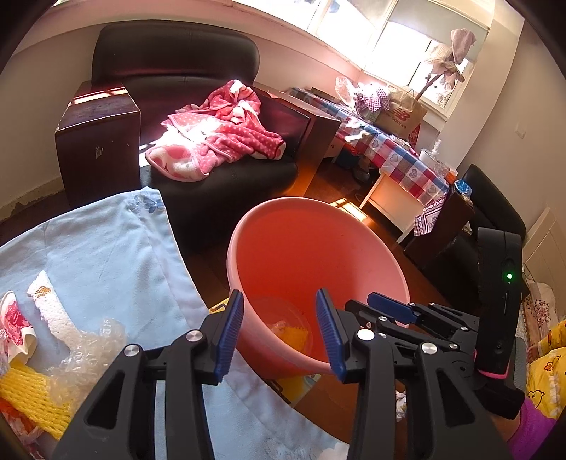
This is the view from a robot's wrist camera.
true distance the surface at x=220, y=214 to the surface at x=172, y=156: 220 mm
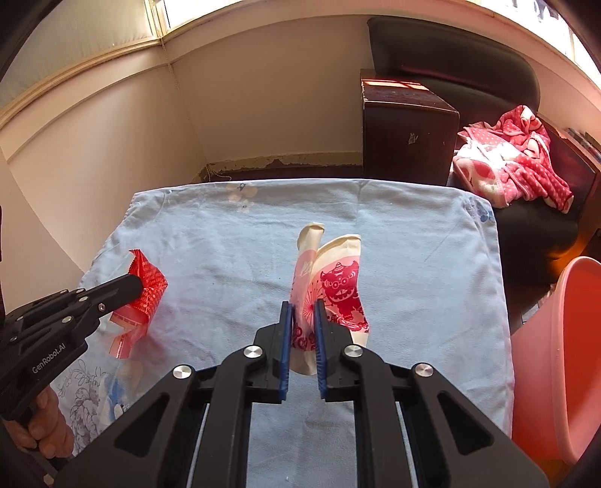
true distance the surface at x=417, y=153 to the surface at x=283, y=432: 453 mm
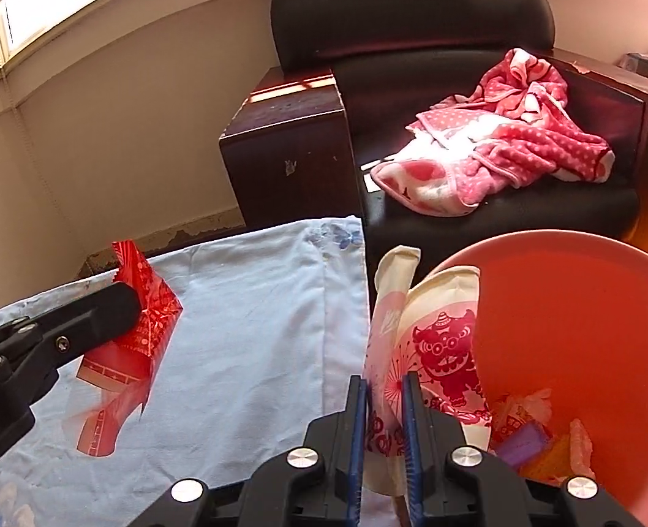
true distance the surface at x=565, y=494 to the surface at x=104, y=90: 1386 mm
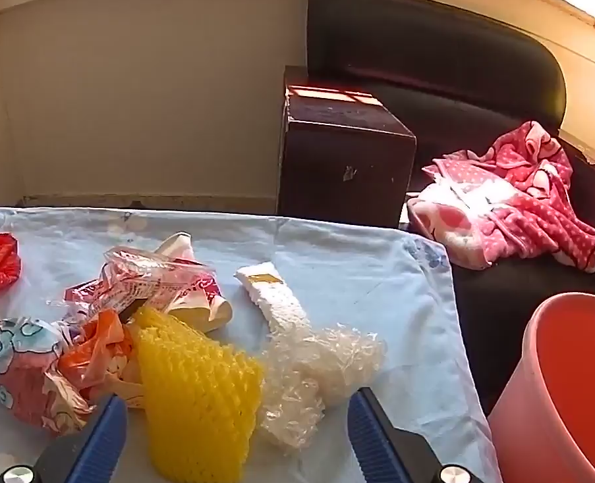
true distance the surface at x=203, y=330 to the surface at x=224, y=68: 1054 mm
